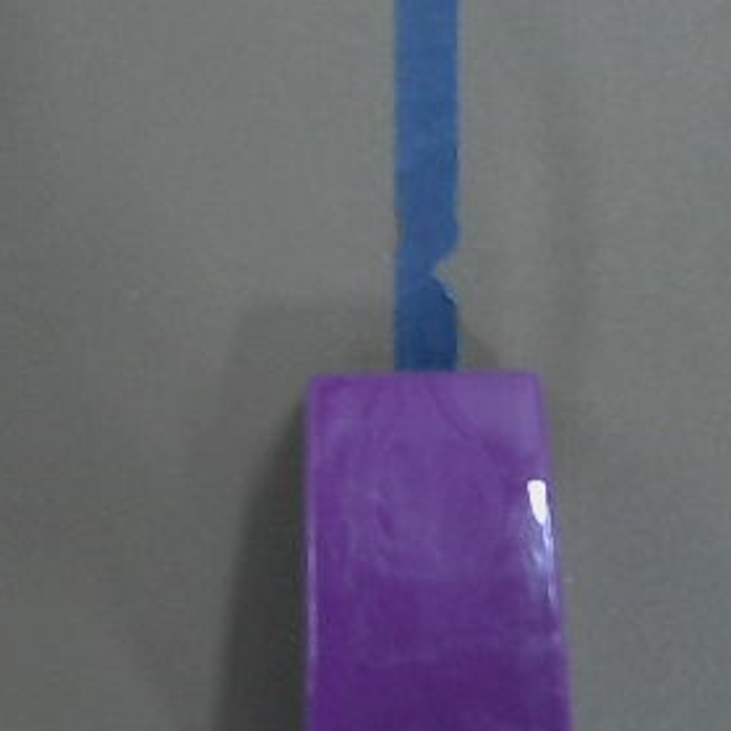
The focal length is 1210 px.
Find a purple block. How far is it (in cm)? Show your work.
Pixel: (437, 651)
Edge pixels: (309, 623), (562, 623)
Size in pixels = 562 − 309 = 253 px
True size ≈ 3.1 cm
Depth = focal length × true size / size in pixels = 1210 × 3.1 / 253 = 14.8 cm
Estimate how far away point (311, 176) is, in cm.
18.6
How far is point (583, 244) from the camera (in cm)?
18.7
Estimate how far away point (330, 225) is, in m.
0.18
